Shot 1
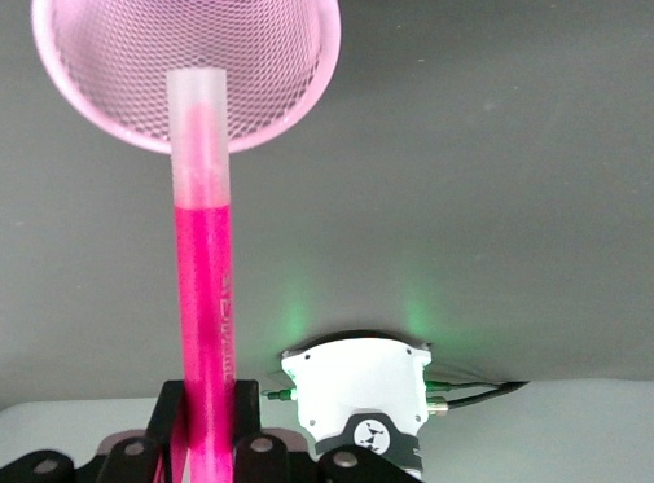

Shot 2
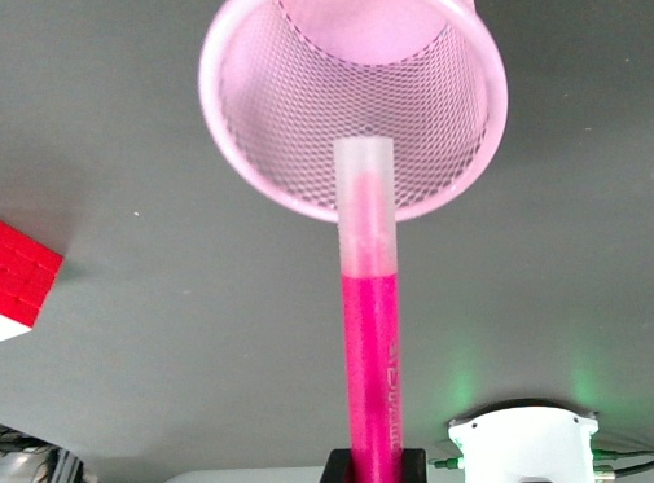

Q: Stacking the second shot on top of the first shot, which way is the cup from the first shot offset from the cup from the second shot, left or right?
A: left
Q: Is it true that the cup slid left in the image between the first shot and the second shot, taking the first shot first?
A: no
